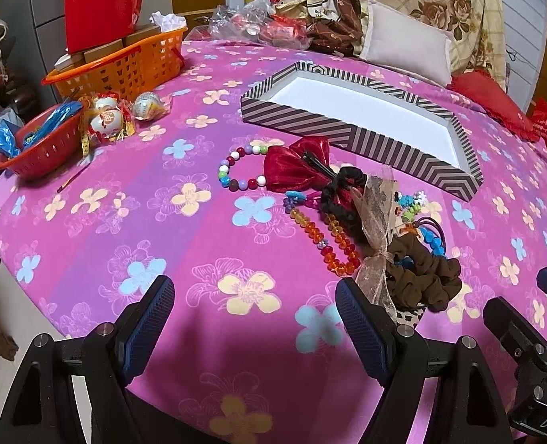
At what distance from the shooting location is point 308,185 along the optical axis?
0.234m

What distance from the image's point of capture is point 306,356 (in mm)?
143

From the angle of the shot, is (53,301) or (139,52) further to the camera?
(139,52)

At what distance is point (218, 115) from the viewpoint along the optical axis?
330mm

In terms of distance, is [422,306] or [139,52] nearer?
[422,306]

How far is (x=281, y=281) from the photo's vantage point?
17.7cm

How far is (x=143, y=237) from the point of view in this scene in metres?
0.194

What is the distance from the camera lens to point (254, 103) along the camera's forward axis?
0.288 m

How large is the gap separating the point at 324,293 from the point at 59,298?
8.85 inches

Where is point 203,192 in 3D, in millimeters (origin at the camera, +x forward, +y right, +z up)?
(230, -68, 28)

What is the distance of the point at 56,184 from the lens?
0.769 feet

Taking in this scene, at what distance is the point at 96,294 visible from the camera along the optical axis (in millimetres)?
156

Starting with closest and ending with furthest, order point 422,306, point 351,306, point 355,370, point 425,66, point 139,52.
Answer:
1. point 351,306
2. point 355,370
3. point 422,306
4. point 139,52
5. point 425,66

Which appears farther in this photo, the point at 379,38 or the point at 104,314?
the point at 379,38

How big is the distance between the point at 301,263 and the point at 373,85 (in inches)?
15.37

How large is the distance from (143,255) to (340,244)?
0.163 metres

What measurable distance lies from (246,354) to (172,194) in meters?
0.164

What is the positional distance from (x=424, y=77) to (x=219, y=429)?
3.647ft

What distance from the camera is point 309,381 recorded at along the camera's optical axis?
132 mm

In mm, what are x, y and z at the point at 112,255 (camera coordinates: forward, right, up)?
(180, -139, -29)

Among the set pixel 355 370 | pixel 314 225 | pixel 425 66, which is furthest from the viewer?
pixel 425 66

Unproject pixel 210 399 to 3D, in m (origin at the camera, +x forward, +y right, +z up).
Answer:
(0.121, -0.037, -0.111)

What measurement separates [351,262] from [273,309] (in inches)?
2.79
